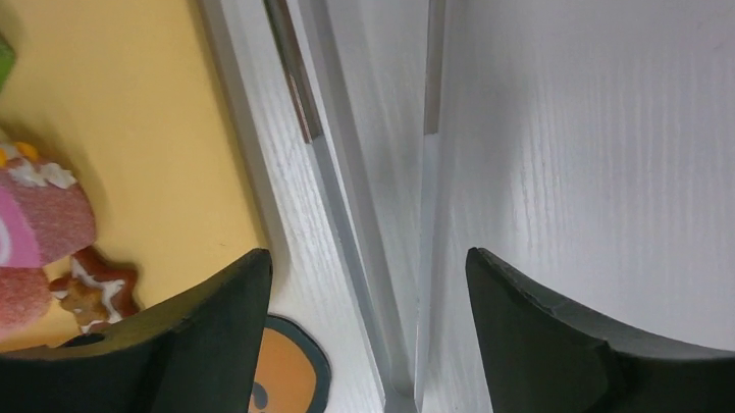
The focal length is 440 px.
Am I, at my fingertips, closer than 0.06 metres to the orange coaster at pixel [293, 372]?
Answer: no
Left or right of the gripper: the small brown sweet at pixel [94, 291]?
Answer: left
How far should you strafe to line up with the pink roll at pixel [19, 220]?
Answer: left: 0.152 metres
If I'm looking through this camera, how far away is the small brown sweet at pixel [94, 291]?
Answer: 0.220 metres
How far in front of the end effector tip, along its axis, is the pink roll at pixel [19, 220]?
Answer: 0.034 metres
